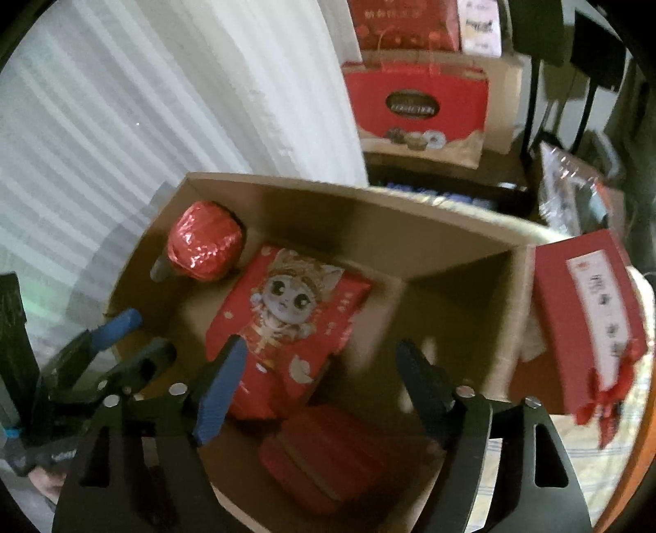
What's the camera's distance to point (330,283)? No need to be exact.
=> Estimated at 229 mm.
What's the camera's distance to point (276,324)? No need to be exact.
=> Estimated at 241 mm.
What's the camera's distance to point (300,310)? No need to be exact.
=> Estimated at 234 mm.
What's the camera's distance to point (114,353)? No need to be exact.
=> Estimated at 195 mm.
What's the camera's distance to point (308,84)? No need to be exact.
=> Estimated at 297 mm.
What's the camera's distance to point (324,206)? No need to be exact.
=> Estimated at 199 mm.
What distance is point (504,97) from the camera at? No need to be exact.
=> That's 346 mm.
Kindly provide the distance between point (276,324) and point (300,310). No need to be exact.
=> approx 29 mm
